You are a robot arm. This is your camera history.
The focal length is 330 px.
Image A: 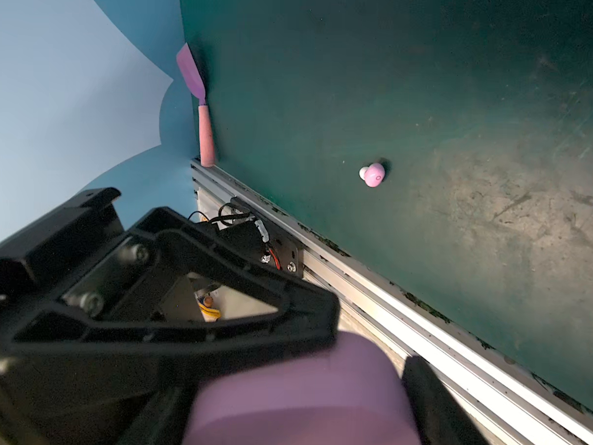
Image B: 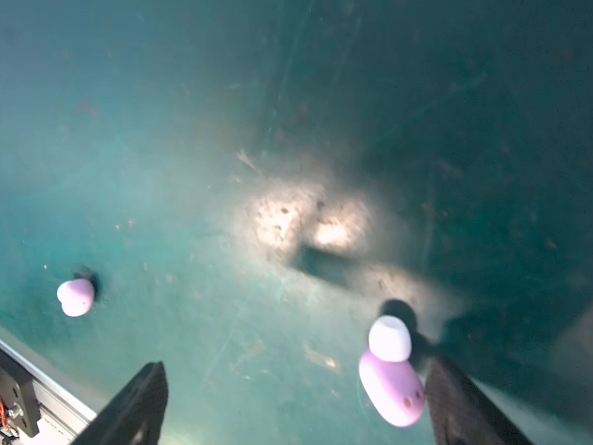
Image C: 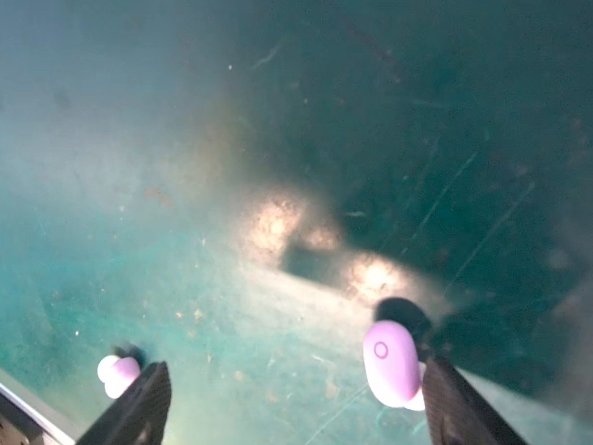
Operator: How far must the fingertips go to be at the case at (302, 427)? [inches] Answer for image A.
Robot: About 1.0 inches.
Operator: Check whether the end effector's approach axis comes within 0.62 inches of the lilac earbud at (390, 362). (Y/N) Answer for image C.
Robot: N
